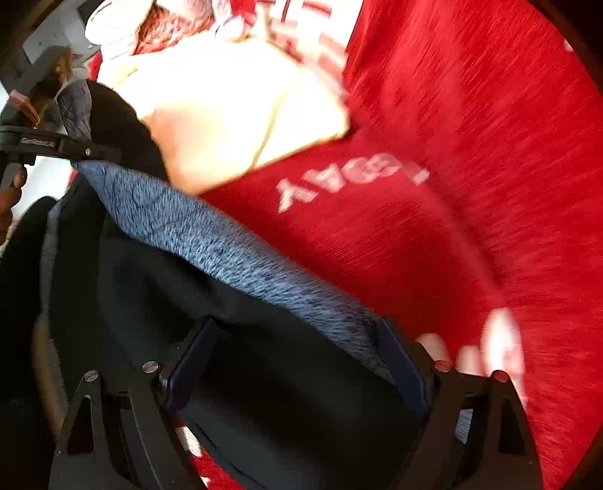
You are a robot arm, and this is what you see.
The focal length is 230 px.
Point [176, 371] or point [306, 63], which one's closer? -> point [176, 371]
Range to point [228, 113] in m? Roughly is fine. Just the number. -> 0.24
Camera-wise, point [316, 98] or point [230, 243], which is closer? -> point [230, 243]
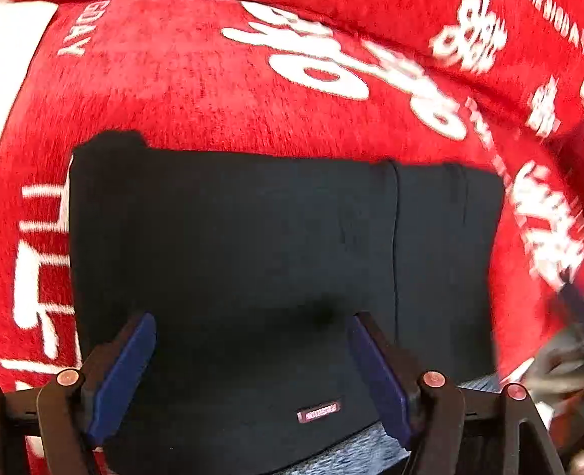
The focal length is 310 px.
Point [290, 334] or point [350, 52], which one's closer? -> point [290, 334]
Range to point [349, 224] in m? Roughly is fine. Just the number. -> 0.20
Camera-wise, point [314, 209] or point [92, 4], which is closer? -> point [314, 209]
